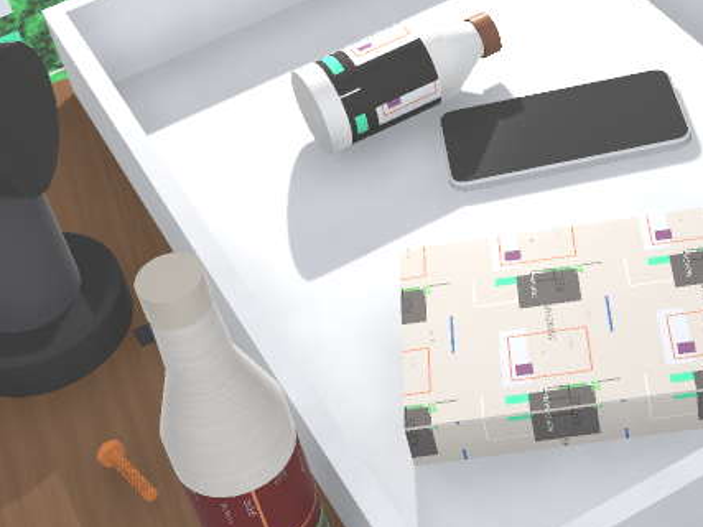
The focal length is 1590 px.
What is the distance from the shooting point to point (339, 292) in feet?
3.237

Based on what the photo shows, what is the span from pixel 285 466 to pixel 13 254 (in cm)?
26.1

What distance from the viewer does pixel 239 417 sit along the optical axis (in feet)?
2.375

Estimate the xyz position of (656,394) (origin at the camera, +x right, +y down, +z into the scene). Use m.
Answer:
(0.162, 0.070, 0.840)

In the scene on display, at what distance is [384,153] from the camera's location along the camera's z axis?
107.1 cm

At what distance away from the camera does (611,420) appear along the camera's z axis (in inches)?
33.60

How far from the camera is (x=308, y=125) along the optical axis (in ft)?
3.588

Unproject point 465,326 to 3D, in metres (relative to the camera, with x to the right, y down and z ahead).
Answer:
(0.064, 0.036, 0.902)

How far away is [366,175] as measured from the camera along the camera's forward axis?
3.475 feet

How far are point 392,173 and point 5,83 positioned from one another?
0.287m

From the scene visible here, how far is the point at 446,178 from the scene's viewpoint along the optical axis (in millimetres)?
1041

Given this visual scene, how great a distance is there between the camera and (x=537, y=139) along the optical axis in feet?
3.410
